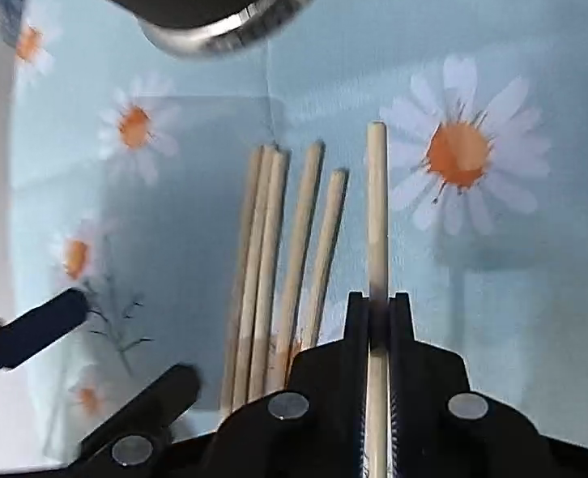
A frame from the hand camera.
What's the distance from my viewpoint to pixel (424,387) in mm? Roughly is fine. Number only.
87
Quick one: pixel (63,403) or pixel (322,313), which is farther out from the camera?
pixel (63,403)
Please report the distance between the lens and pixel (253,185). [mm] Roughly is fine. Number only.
196
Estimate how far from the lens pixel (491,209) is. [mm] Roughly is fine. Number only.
157
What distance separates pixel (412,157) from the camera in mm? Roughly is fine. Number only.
169
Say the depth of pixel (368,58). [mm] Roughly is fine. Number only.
177
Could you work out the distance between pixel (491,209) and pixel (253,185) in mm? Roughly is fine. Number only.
92
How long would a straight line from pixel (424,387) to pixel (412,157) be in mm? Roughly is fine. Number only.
101
